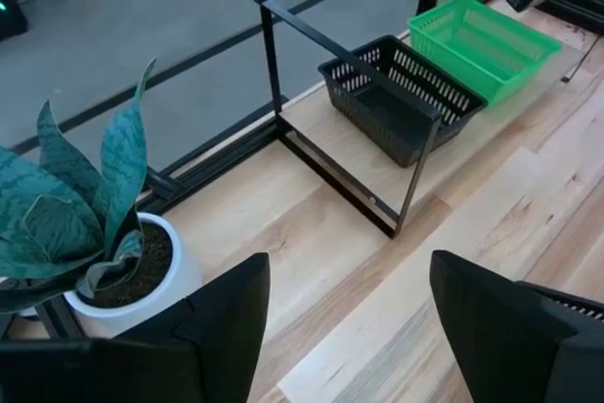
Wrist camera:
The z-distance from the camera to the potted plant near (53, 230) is 21.5 cm.
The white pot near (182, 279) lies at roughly 31.9 cm from the camera.
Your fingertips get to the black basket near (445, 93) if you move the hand 13.4 cm right, 3.5 cm up and 33.0 cm forward.
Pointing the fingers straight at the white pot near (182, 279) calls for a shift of 12.9 cm left and 11.5 cm down.
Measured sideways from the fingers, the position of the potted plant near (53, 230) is 16.9 cm left.
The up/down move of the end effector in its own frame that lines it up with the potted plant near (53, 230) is 3.2 cm down.
